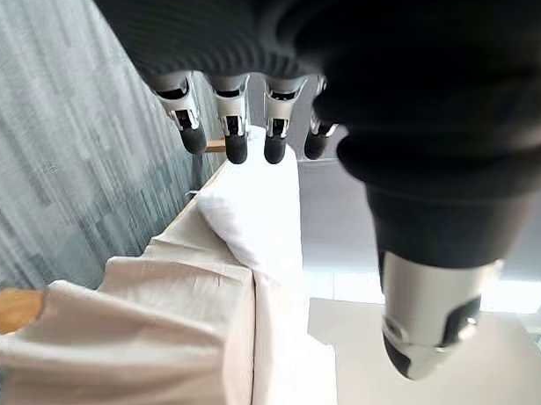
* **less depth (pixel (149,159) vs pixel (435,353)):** pixel (435,353)
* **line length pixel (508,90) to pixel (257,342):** 0.599 metres
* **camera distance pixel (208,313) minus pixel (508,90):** 0.448 metres
